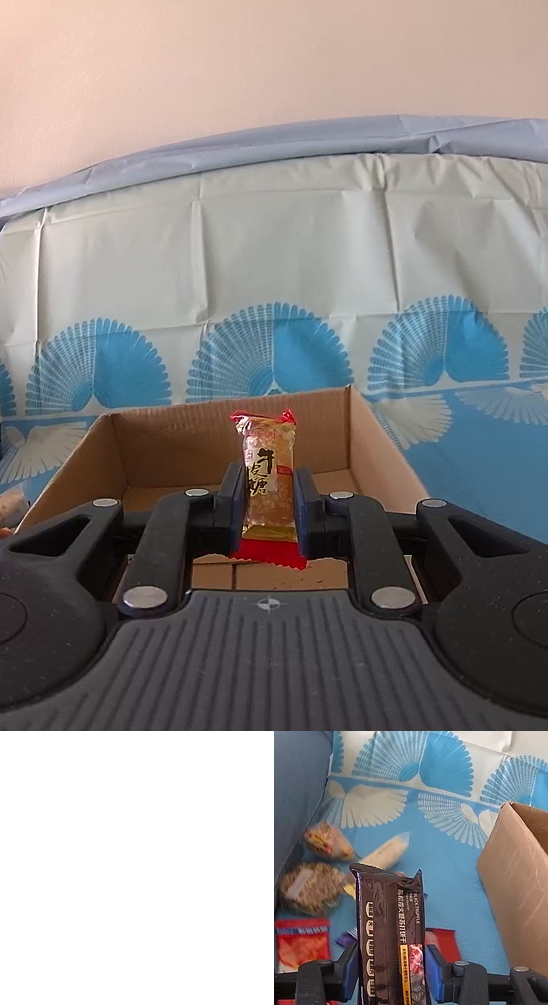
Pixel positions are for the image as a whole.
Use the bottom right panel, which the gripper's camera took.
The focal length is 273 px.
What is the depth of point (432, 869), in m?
0.436
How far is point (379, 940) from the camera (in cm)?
14.8
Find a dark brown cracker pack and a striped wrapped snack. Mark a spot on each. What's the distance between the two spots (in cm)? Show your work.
Dark brown cracker pack: pixel (391, 932), depth ≈ 15.2 cm
Striped wrapped snack: pixel (325, 841), depth ≈ 35.5 cm
Gap in the image plane ≈ 12.4 cm
Depth gap = 35.5 - 15.2 = 20.3 cm
Distance = √(gap in the image plane² + depth gap²) = √(12.4² + 20.3²) = 23.8 cm
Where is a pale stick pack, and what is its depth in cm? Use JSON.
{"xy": [387, 852], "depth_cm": 37.3}
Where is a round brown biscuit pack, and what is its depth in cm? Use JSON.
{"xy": [310, 889], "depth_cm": 32.0}
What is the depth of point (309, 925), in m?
0.301
